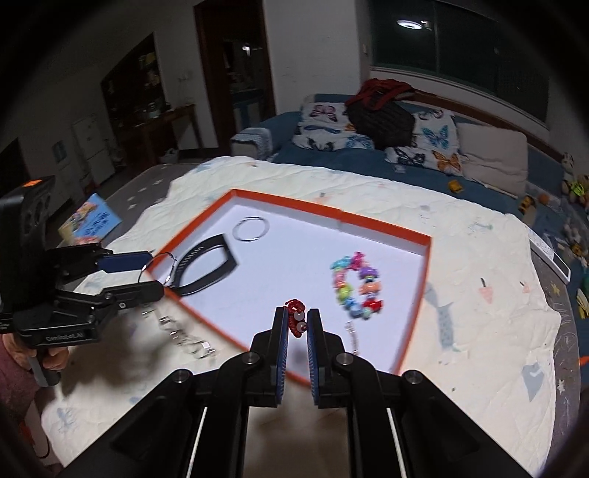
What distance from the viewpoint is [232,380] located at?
0.065 metres

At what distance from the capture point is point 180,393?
5.7 cm

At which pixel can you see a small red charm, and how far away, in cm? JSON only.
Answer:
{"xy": [296, 318], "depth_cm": 12.4}

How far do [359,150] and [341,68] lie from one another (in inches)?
27.91

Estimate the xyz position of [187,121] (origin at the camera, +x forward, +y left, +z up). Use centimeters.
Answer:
(197.2, 118.6, 146.2)

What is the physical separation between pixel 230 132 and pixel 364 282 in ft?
7.897

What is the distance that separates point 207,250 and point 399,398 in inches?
9.47

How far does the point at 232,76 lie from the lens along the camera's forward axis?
2.204m

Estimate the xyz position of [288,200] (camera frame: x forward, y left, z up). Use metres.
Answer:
(0.266, 0.009, 0.064)

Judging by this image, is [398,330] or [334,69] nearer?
[398,330]

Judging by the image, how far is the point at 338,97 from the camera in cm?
125.0

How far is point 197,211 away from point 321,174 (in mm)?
205

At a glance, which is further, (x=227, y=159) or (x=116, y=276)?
(x=227, y=159)

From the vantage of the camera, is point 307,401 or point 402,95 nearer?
point 307,401

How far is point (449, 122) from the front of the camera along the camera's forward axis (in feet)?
3.035

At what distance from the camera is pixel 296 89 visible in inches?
55.14

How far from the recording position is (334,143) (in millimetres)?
1199

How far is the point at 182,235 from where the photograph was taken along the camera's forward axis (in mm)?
250
